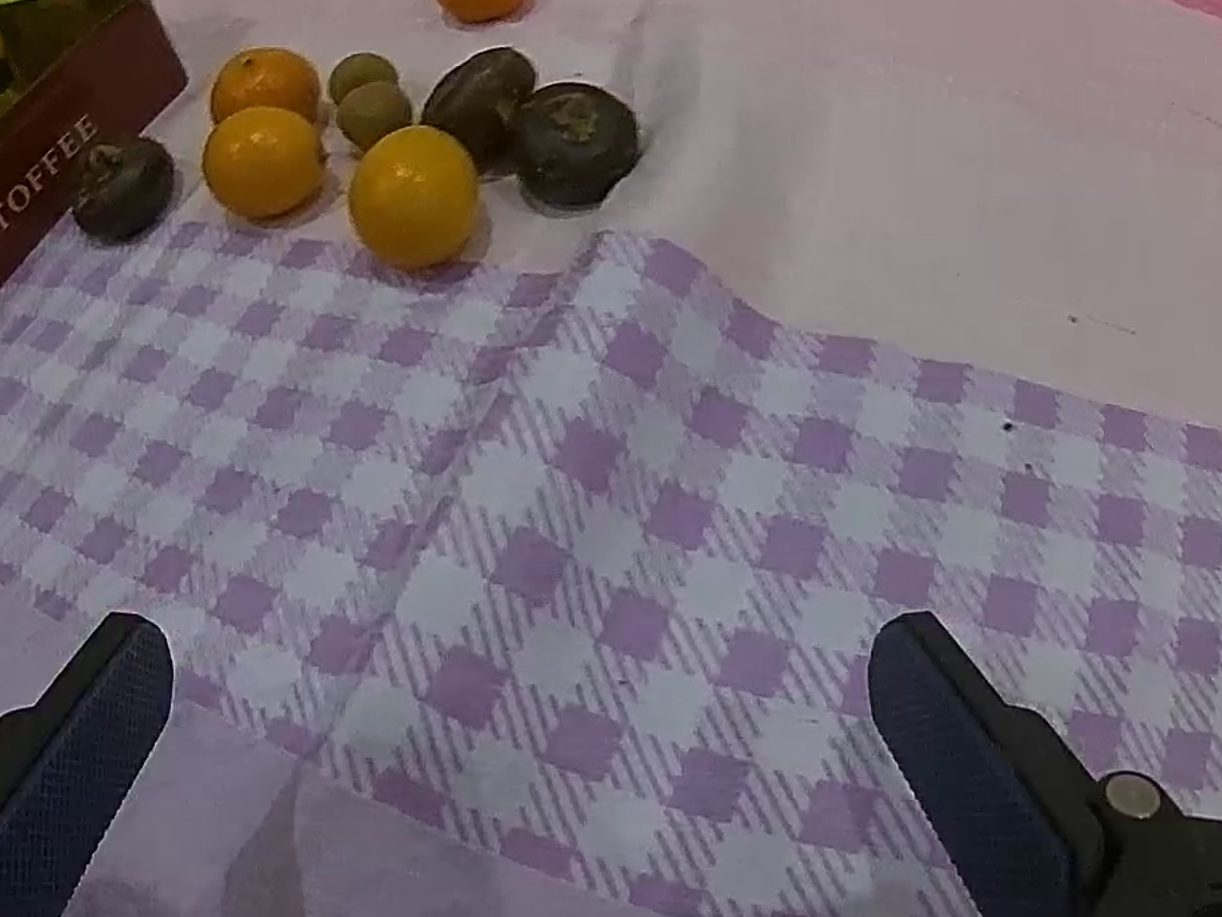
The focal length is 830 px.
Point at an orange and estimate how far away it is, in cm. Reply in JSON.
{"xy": [416, 183], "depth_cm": 22.7}
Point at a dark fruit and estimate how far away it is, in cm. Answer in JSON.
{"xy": [573, 142], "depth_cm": 23.8}
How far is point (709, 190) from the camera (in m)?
0.24
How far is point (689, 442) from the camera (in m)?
0.20
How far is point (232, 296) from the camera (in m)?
0.26
